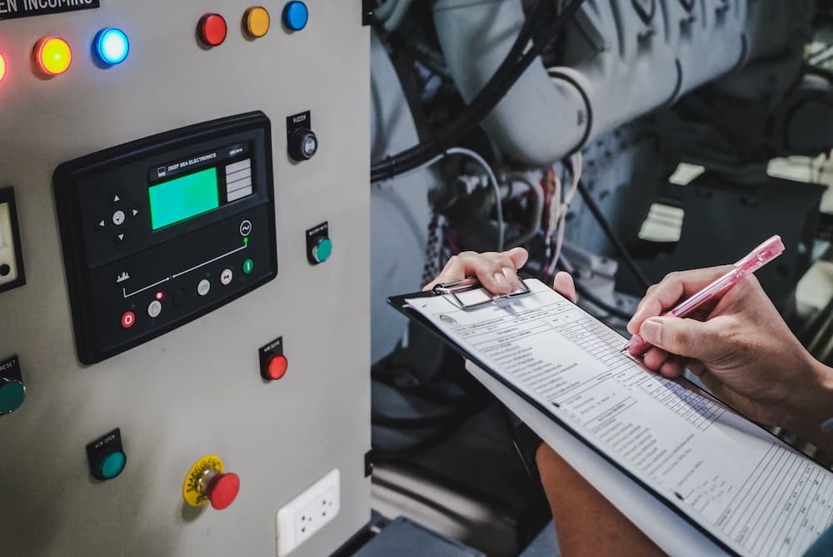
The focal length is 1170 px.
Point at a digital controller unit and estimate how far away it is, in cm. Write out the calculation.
Location: (167, 230)
Opposite edges: (74, 318), (269, 132)
Apparent size = √((269 - 74)² + (318 - 132)²) = 269 px
Actual size ≈ 24.0 cm
Depth = focal length × actual size / apparent size = 1170 × 24.0 / 269 = 104.4 cm
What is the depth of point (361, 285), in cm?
132.5
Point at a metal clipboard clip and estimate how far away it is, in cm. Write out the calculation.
Location: (471, 285)
Opposite edges: (433, 291), (528, 293)
Apparent size = √((528 - 433)² + (293 - 291)²) = 95 px
Actual size ≈ 9.4 cm
Depth = focal length × actual size / apparent size = 1170 × 9.4 / 95 = 115.8 cm
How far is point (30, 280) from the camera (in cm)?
95.6
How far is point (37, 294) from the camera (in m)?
0.965
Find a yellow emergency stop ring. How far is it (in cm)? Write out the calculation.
Location: (197, 475)
Opposite edges: (187, 503), (211, 454)
Apparent size = √((211 - 187)² + (503 - 454)²) = 55 px
Actual size ≈ 5.4 cm
Depth = focal length × actual size / apparent size = 1170 × 5.4 / 55 = 114.9 cm
